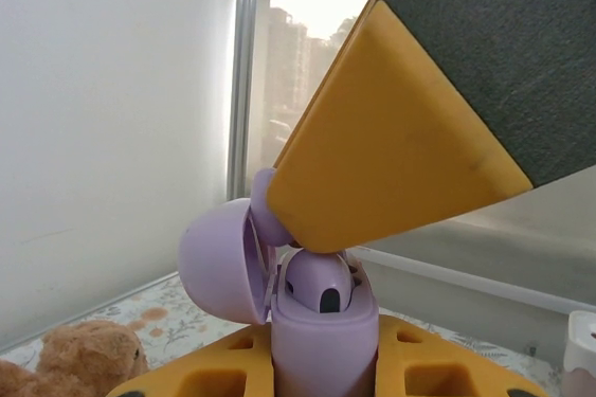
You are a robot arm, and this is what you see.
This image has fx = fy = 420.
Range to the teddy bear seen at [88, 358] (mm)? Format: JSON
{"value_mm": 428}

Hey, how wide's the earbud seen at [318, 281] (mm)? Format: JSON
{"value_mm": 13}

